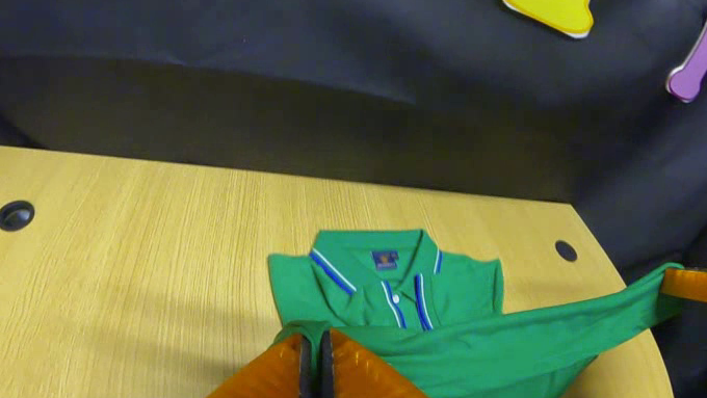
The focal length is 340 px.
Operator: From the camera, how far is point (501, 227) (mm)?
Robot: 495 mm
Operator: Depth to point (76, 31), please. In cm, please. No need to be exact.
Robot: 21 cm
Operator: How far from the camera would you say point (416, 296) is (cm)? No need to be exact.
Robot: 34 cm
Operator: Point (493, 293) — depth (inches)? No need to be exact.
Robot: 15 in
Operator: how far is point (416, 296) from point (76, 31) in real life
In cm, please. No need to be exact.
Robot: 49 cm
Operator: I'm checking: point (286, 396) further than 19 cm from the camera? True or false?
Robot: False
